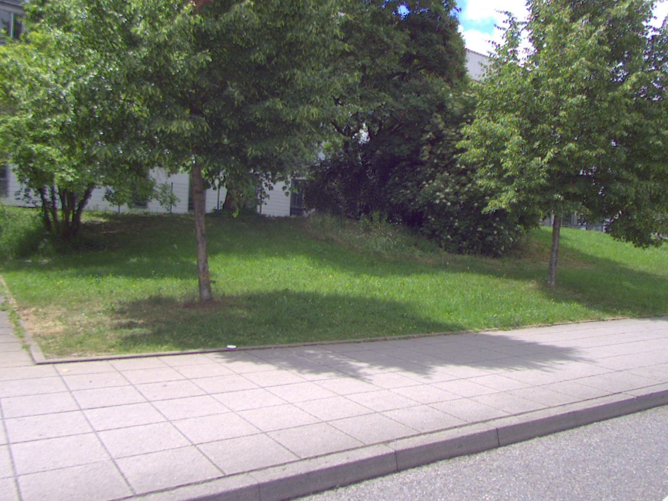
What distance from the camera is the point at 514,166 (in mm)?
12257

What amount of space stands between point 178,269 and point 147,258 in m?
1.97

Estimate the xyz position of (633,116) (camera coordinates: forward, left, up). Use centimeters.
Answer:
(1145, -600, 260)

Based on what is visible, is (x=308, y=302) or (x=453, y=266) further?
(x=453, y=266)

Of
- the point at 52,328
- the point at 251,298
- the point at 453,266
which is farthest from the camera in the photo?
the point at 453,266

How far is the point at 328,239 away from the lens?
18.2 meters

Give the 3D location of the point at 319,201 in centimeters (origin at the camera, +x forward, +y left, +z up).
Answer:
(2420, 63, 203)

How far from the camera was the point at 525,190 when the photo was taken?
1257 centimetres

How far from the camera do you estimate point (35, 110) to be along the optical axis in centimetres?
723

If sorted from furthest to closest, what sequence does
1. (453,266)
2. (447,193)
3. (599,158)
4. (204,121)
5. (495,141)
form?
(447,193), (453,266), (495,141), (599,158), (204,121)

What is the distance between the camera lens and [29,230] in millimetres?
16253

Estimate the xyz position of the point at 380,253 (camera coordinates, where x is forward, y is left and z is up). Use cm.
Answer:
(1717, -141, -10)

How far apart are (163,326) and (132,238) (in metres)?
10.6

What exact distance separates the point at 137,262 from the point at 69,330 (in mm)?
6878

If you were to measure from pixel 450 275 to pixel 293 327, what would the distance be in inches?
279

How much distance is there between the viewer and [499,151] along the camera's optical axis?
1310 centimetres

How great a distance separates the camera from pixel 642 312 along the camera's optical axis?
460 inches

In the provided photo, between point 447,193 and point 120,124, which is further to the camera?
point 447,193

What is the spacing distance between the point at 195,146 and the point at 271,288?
3.12 metres

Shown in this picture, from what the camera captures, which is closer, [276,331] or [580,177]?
[276,331]

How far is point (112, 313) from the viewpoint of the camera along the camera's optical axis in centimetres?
780

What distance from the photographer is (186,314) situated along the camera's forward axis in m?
7.98

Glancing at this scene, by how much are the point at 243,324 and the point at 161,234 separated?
34.5ft
